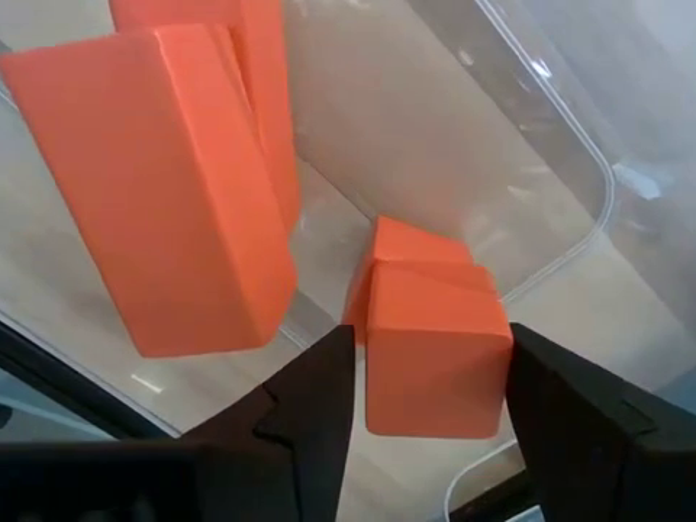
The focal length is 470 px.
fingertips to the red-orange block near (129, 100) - 77 millimeters
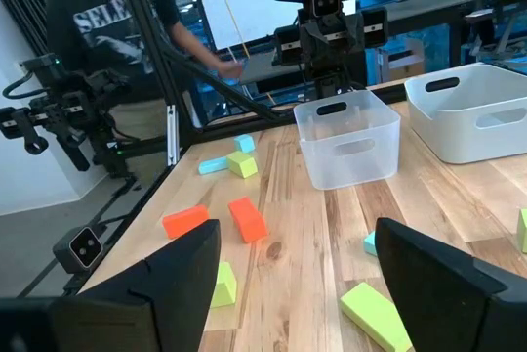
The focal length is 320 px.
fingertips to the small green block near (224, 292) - 231 millimeters
